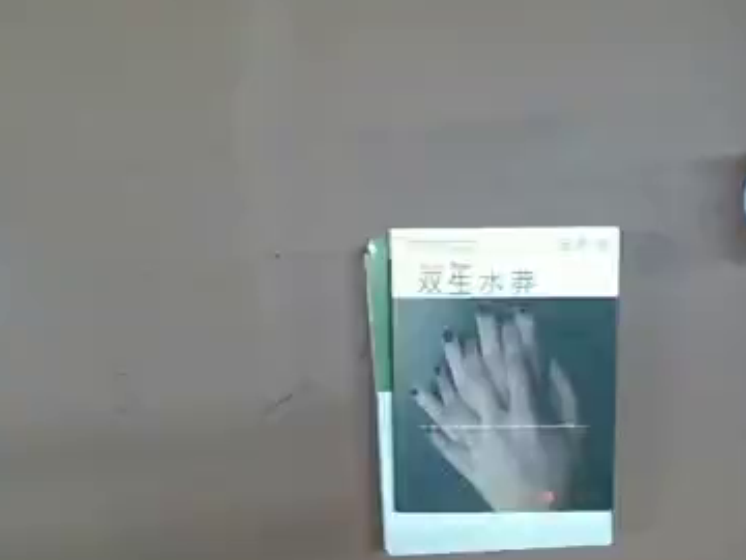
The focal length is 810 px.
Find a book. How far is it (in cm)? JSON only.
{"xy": [506, 403], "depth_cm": 59.9}
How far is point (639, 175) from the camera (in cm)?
63.6
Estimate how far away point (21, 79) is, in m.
0.613
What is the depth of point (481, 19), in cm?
61.9
